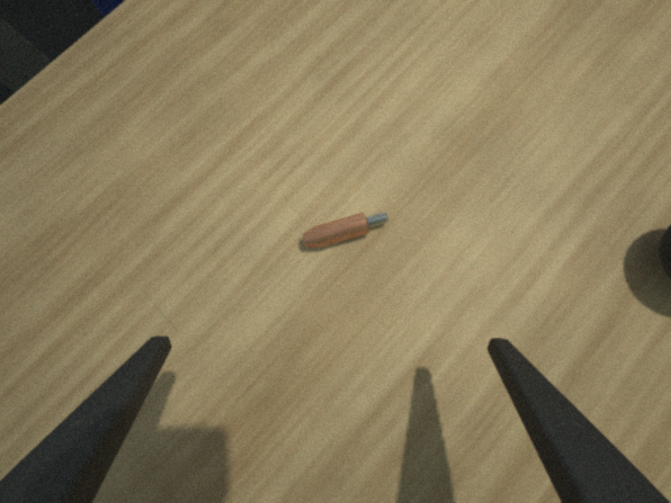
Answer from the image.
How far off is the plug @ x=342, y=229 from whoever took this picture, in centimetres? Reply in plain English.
In camera coordinates, the plug @ x=342, y=229 has a depth of 16.2 cm.
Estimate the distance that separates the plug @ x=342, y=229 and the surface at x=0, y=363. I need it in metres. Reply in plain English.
Taking depth into account, the plug @ x=342, y=229 and the surface at x=0, y=363 are 0.192 m apart.
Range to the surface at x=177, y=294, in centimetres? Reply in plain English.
The distance between the lens and the surface at x=177, y=294 is 17.4 cm.
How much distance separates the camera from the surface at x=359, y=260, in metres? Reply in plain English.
The surface at x=359, y=260 has a depth from the camera of 0.168 m.
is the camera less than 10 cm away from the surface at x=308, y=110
No.
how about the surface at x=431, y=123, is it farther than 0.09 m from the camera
Yes.
